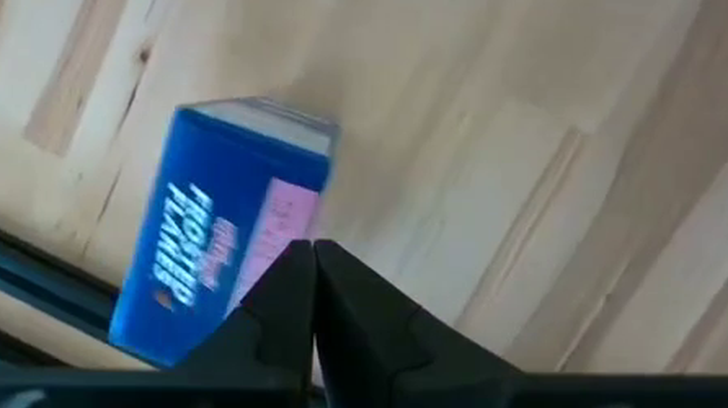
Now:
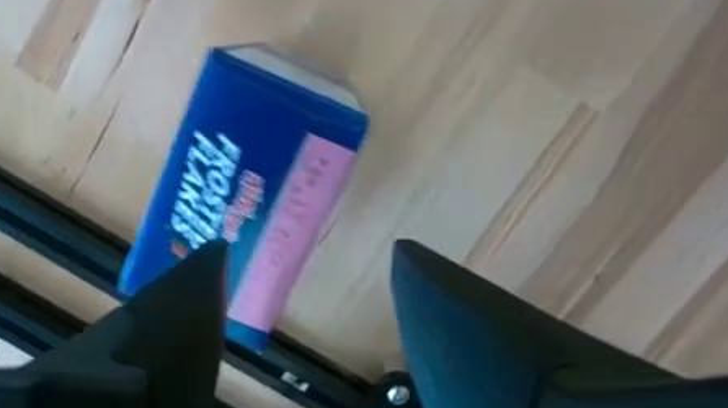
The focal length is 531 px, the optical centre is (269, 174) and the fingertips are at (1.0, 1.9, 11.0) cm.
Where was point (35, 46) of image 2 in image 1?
[39, 117]
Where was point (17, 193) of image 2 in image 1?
[30, 259]
